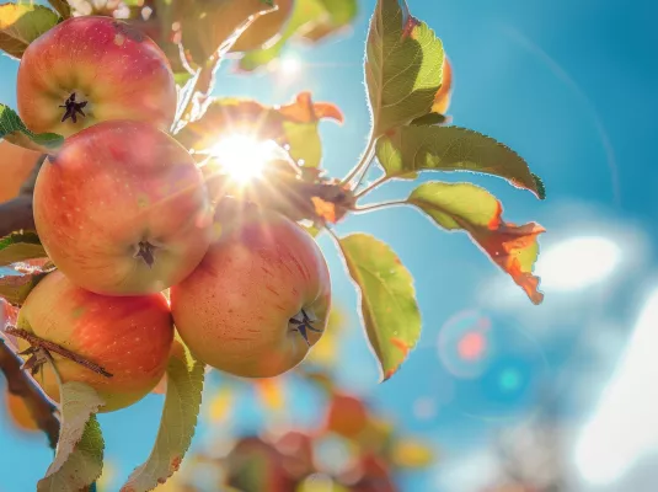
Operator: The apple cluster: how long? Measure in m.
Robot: 0.161 m
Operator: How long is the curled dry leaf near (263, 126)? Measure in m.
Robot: 0.081 m
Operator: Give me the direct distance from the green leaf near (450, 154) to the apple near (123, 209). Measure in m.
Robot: 0.139 m
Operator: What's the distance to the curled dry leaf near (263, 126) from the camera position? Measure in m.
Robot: 0.509 m
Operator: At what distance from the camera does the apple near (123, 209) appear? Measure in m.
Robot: 0.392 m
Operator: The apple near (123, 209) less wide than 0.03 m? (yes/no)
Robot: no
